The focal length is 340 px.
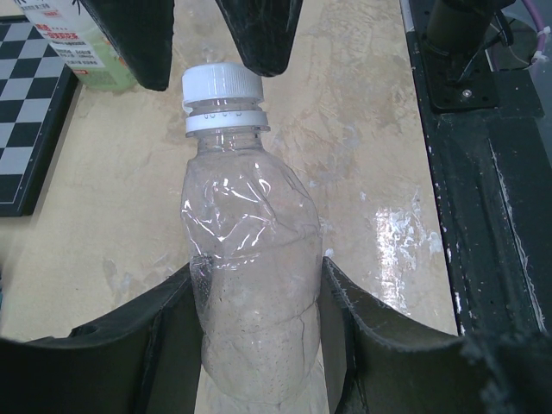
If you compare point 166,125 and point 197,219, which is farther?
point 166,125

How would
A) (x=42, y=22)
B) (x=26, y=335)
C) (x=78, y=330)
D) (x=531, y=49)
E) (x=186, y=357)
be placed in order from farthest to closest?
(x=531, y=49), (x=42, y=22), (x=26, y=335), (x=186, y=357), (x=78, y=330)

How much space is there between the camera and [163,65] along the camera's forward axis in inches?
6.08

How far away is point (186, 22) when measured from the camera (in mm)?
470

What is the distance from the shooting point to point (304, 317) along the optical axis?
114 mm

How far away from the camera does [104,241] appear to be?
35.2cm

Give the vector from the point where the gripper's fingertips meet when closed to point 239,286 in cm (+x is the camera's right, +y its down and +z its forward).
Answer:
(-0.5, 0.0, -4.2)

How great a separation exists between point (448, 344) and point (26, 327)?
1.321 ft

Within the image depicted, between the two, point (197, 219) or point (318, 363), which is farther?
point (318, 363)

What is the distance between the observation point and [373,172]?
353mm

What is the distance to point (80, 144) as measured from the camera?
1.332 ft

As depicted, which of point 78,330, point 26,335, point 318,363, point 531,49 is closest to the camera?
point 78,330

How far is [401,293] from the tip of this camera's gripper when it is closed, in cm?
20.0

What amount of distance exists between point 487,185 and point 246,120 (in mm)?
304

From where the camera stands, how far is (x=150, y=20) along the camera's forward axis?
0.470 ft

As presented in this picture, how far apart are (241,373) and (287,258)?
0.129 ft

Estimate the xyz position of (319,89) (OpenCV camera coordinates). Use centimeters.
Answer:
(4.6, -14.5, 40.4)

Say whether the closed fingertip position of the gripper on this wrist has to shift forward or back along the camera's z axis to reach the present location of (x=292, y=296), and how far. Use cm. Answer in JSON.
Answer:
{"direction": "back", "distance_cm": 3.6}

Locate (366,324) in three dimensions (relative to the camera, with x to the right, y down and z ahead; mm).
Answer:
(20, 27, 77)

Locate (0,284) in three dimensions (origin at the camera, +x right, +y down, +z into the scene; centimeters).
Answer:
(-29.0, 7.7, 34.3)

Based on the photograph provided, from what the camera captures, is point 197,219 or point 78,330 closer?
point 78,330

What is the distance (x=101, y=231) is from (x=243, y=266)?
0.308 metres

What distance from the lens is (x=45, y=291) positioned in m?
0.336

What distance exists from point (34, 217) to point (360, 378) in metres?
0.423

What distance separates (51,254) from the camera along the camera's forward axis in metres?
0.351

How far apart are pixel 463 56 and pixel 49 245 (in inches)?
19.82

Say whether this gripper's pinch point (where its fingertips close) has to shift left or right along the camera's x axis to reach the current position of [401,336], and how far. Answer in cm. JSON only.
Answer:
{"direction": "right", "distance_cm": 3.2}
